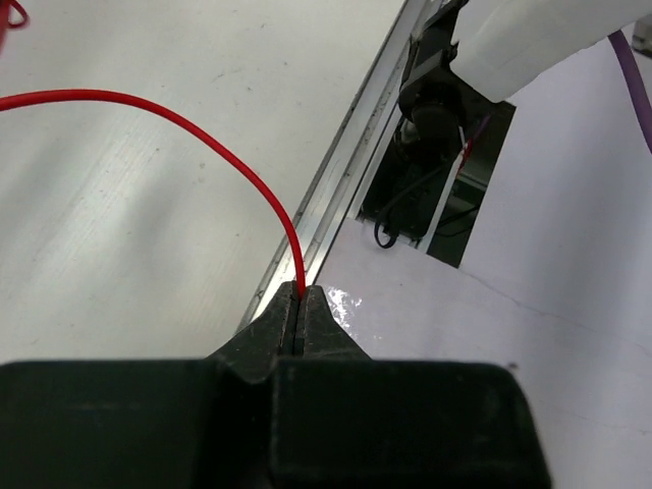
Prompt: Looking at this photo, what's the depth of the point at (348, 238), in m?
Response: Close to 0.396 metres.

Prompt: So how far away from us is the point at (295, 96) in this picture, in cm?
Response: About 42.9 centimetres.

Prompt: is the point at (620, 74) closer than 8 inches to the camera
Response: no

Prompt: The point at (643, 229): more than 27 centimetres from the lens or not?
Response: yes

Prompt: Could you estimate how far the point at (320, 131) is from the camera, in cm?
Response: Maybe 42.2 centimetres.

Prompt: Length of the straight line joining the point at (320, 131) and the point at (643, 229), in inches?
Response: That's roughly 14.4 inches.

